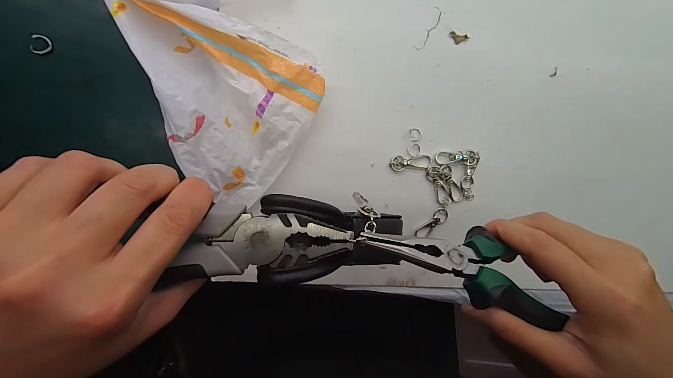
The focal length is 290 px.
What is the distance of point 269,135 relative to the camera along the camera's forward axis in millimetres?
244

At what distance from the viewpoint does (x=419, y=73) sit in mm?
270

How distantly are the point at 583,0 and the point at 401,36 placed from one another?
0.174 metres

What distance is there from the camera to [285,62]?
227 millimetres

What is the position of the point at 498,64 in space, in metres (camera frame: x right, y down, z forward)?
(0.156, -0.120, 0.276)

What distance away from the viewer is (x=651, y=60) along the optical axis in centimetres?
29.3

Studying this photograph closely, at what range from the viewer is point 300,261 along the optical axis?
0.158 metres

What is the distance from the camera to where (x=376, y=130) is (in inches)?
10.63

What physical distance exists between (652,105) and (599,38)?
107 mm

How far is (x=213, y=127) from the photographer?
239 millimetres

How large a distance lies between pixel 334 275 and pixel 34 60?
312mm

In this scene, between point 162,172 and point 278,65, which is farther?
point 278,65

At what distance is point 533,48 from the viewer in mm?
275

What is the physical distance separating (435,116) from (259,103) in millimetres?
164

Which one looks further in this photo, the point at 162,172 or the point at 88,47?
the point at 88,47

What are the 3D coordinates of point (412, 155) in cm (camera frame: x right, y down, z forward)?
(7.3, -3.2, 27.5)

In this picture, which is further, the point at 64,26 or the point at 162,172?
the point at 64,26

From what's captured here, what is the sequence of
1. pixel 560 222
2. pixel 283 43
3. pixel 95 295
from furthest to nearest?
pixel 283 43 → pixel 560 222 → pixel 95 295

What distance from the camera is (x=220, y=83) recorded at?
24.6 centimetres

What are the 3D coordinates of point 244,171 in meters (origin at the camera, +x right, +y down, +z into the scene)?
(-0.081, -0.016, 0.254)

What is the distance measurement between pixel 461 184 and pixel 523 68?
128mm

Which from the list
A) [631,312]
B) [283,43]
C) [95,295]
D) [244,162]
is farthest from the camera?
[244,162]

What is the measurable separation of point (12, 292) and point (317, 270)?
4.66 inches
